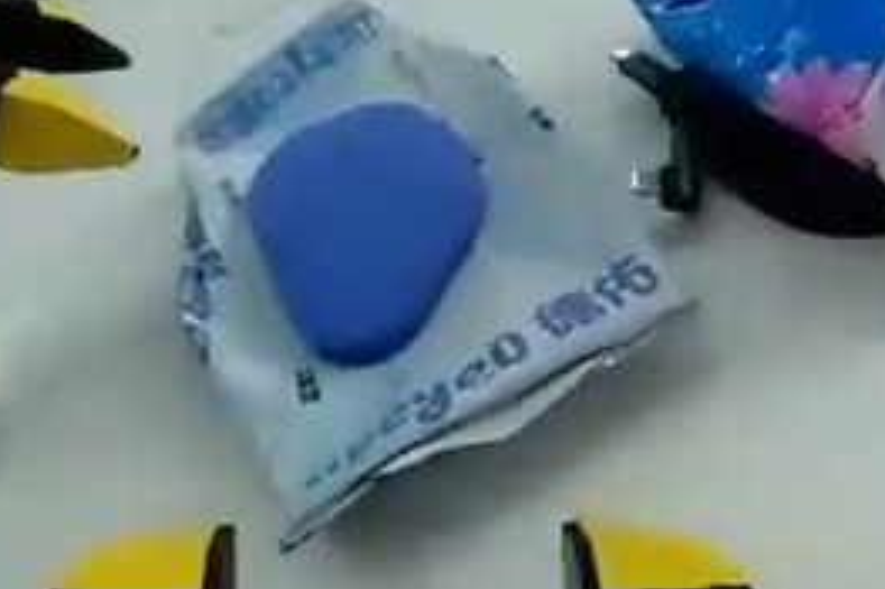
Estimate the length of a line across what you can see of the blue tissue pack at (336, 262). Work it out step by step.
True span ≈ 12.6 cm
Edge pixels: (189, 338), (570, 144)
Span in pixels = √((570 - 189)² + (338 - 144)²) = 428 px
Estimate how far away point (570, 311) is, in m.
0.148
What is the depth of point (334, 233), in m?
0.211
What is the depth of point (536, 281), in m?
0.165
